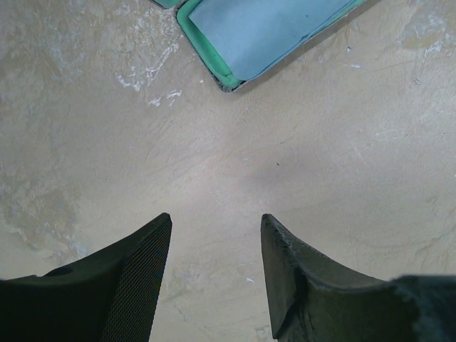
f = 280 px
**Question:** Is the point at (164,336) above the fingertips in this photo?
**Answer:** No

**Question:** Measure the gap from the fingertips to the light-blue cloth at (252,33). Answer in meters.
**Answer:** Around 0.13 m

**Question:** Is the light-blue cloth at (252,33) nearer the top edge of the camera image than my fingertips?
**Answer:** Yes

